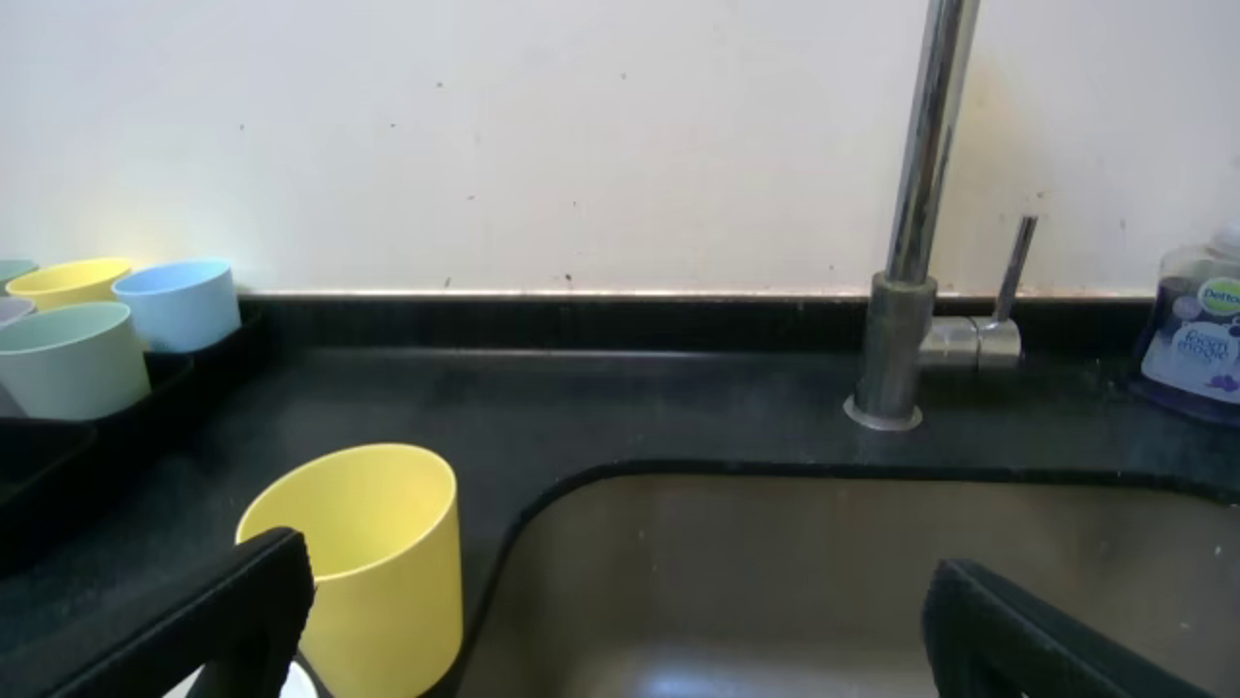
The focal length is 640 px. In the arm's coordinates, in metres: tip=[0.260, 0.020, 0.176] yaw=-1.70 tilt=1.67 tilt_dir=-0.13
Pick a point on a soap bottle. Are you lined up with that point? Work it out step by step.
Soap bottle: pixel (1202, 320)
Going straight down, the gripper lands: below the image
Error right in the image ≈ 0.293 m
Error up in the image ≈ 0.259 m
Image right, in the arm's axes = (cos(yaw), sin(yaw)) = (cos(-1.70), sin(-1.70)) = (-0.129, -0.992)
Image up, in the arm's axes = (-sin(yaw), cos(yaw)) = (0.992, -0.129)
Move = error right × image right + error up × image up = 0.293 × (-0.129, -0.992) + 0.259 × (0.992, -0.129) = (0.219, -0.324) m
New position = tip + move = (0.260, 0.020) + (0.219, -0.324) = (0.479, -0.304) m
Distance to move = √(0.219² + (-0.324)²) = 0.391 m
Lined up (within 0.02 m)? 0.391 ≥ 0.02, so no
